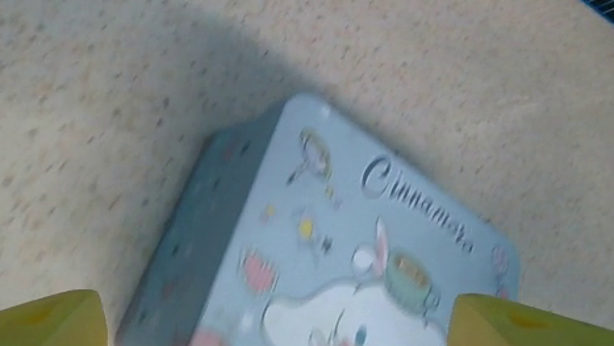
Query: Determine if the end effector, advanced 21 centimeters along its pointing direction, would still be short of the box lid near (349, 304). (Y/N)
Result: N
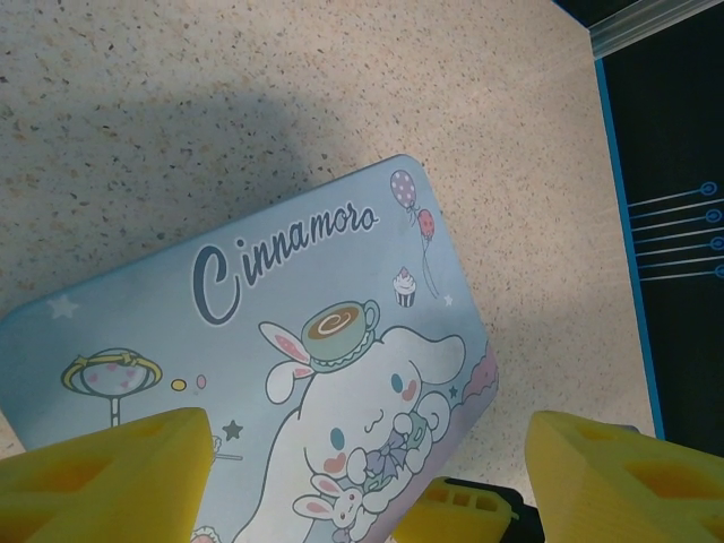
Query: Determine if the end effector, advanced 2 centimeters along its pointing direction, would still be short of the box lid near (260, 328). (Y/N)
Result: Y
